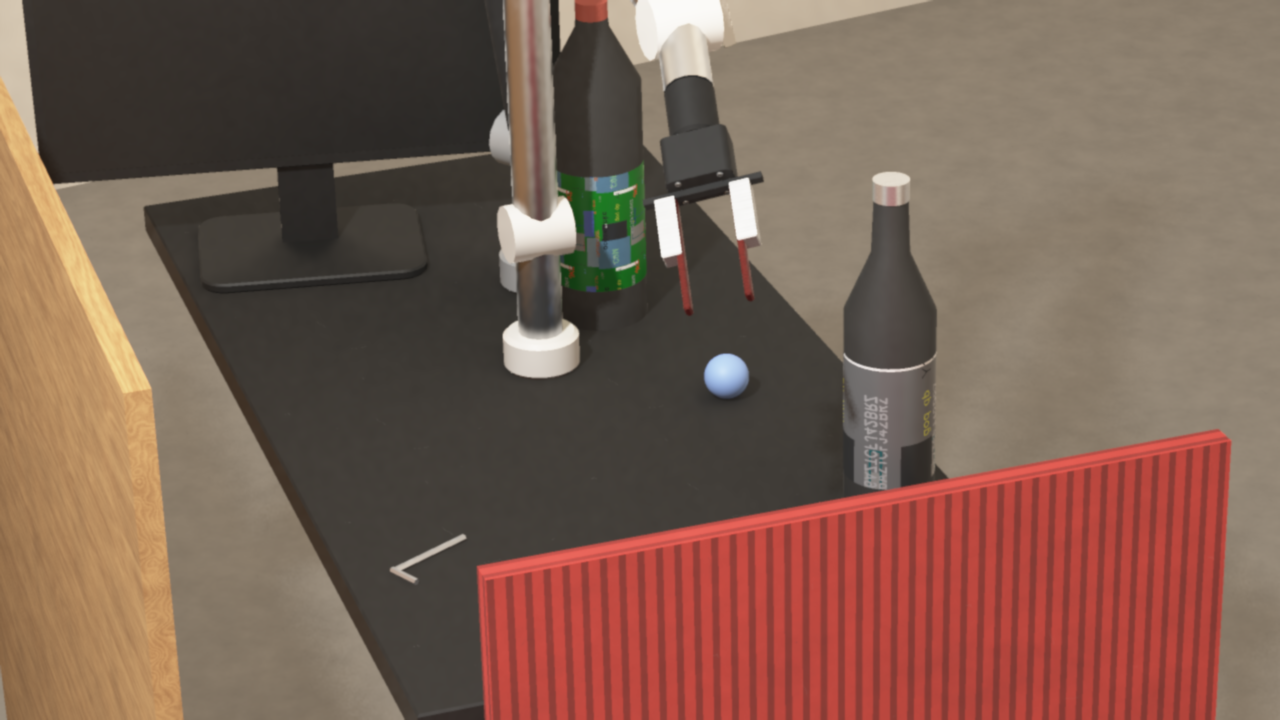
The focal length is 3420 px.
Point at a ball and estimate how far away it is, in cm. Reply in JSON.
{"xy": [726, 376], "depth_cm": 303.5}
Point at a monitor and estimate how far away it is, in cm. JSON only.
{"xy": [268, 113], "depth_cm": 330.0}
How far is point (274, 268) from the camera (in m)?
3.31
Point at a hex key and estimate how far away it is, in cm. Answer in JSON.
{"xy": [423, 557], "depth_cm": 280.3}
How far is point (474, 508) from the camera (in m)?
2.88
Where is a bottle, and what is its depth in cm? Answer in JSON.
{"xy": [600, 174], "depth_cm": 312.5}
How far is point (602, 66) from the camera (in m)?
3.09
